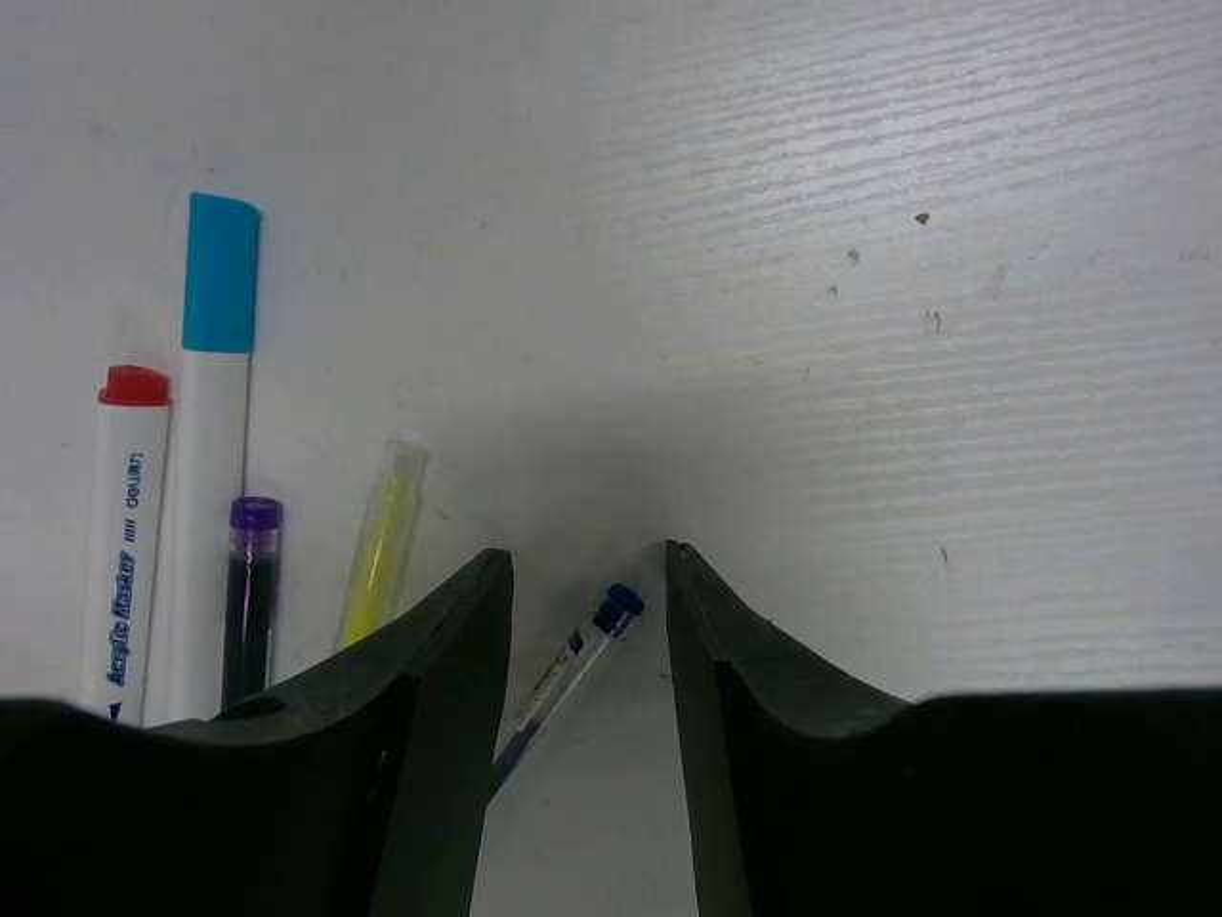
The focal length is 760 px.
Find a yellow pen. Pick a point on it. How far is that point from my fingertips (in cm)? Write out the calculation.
Where the fingertips would meet: at (588, 561), depth ~ 14.9 cm
Yellow pen: at (377, 545), depth ~ 15.8 cm
Ahead = object depth - fingertip depth = 15.8 - 14.9 = 0.9 cm
Right of the fingertips ~ -4.5 cm
Down from the fingertips ~ -0.2 cm
Straight-line distance = sqrt(ahead**2 + right**2 + down**2) = sqrt(0.9**2 + (-4.5)**2 + (-0.2)**2) = 4.6 cm
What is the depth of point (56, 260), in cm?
15.7
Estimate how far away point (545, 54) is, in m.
0.135
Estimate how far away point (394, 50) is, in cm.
13.9
